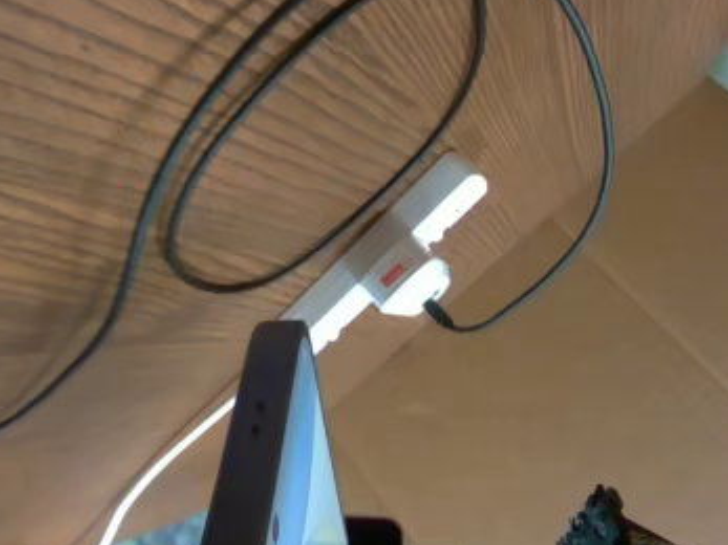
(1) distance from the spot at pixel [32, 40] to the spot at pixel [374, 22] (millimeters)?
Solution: About 152 millimeters, straight-line.
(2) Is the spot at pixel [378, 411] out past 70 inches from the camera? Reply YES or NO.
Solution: NO
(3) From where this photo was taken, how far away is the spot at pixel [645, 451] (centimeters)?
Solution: The spot at pixel [645, 451] sits about 77.8 centimeters away.
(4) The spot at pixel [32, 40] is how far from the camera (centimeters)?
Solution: Its depth is about 18.3 centimeters.
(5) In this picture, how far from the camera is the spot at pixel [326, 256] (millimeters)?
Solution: I'd say 462 millimeters.
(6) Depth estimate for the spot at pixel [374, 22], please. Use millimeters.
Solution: 294 millimeters.
